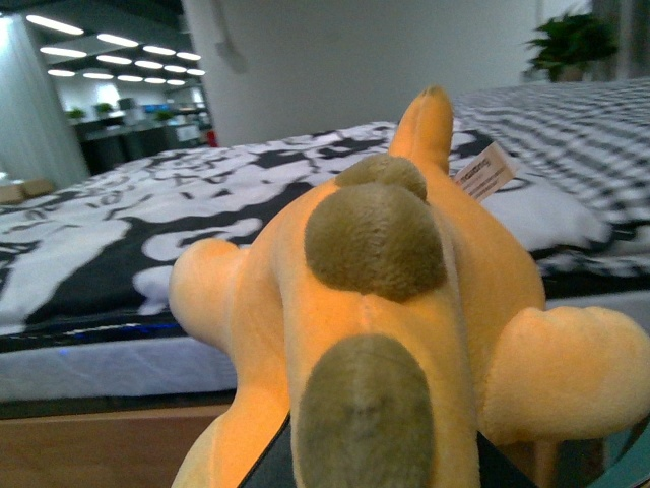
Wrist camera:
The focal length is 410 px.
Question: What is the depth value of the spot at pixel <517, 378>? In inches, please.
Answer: about 4.5 in

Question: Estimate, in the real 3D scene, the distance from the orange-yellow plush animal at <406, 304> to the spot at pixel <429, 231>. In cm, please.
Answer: about 1.3 cm

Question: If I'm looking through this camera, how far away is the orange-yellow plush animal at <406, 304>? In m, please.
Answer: about 0.067 m

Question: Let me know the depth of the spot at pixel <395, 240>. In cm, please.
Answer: about 6.6 cm

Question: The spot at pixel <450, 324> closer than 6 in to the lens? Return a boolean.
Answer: true

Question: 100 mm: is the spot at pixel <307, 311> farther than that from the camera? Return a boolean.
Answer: false

